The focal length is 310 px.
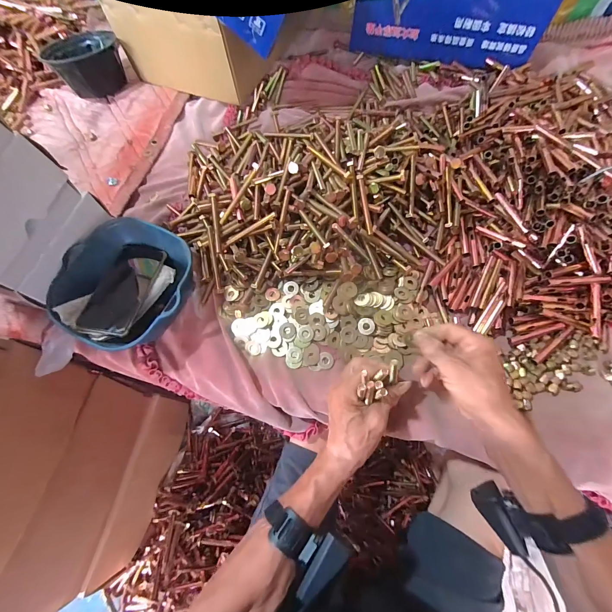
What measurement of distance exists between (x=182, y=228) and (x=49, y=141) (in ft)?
1.26

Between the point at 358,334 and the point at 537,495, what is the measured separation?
263 mm

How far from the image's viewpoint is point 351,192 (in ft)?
1.58

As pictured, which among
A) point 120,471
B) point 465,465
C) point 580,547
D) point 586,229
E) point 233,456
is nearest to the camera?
point 580,547

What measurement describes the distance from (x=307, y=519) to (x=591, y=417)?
0.41 metres

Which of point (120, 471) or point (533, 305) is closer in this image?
point (533, 305)

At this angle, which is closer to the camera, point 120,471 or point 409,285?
point 409,285

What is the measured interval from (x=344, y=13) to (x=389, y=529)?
1232 millimetres

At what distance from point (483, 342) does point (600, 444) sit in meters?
0.25

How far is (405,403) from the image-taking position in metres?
0.43

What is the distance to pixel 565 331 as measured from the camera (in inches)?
17.65

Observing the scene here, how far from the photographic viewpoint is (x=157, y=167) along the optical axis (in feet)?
2.05

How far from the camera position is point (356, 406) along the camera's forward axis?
37.3cm

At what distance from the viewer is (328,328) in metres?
0.47

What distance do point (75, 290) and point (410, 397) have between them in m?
0.53

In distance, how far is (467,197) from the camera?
1.699ft

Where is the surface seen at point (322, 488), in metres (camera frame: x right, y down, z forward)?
(0.019, 0.209, 0.351)

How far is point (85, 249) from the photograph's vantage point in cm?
47.3

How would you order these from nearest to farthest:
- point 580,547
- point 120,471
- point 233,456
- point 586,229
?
point 580,547
point 586,229
point 120,471
point 233,456

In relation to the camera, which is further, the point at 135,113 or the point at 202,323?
the point at 135,113

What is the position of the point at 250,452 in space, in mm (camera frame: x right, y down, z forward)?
(-142, 376, 786)

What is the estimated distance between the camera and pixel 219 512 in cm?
67.5

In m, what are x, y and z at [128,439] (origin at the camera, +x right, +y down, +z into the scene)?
(-0.377, 0.284, 0.652)
